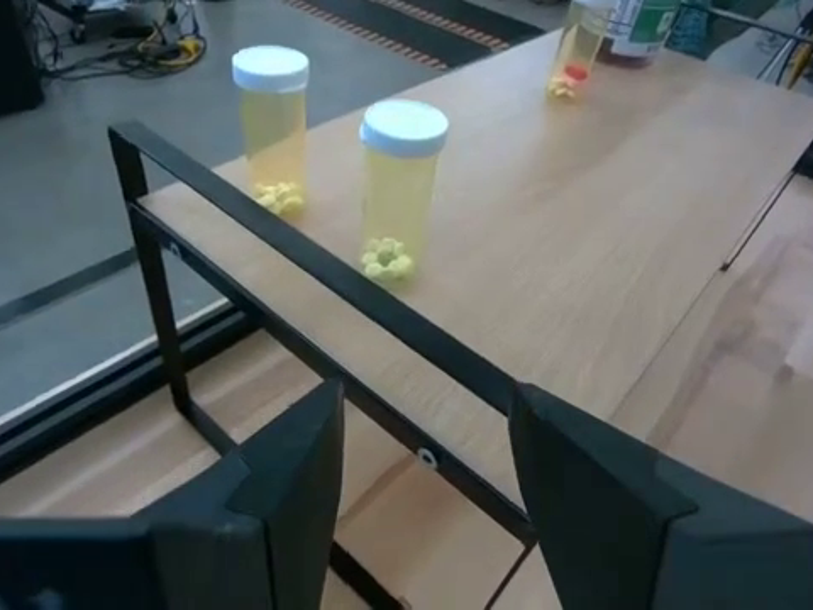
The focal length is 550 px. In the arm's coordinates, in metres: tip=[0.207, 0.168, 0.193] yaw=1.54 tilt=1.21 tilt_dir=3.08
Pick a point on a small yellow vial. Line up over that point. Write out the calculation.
Small yellow vial: pixel (270, 68)
Where the gripper would land: (403, 525)
Error right in the picture ~ -0.049 m
Error up in the picture ~ 0.122 m
Picture right, in the arm's axes = (cos(yaw), sin(yaw)) = (cos(1.54), sin(1.54)) = (0.031, 1.000)
Picture up, in the arm's axes = (-sin(yaw), cos(yaw)) = (-1.000, 0.031)
Move = error right * picture right + error up * picture up = -0.049 * (0.031, 1.000) + 0.122 * (-1.000, 0.031) = (-0.124, -0.045) m
New position = tip + move = (0.207, 0.168) + (-0.124, -0.045) = (0.083, 0.123) m
Distance to move = sqrt((-0.124)**2 + (-0.045)**2) = 0.132 m
Lined up before moving (within 0.02 m)? 0.132 >= 0.02, so no
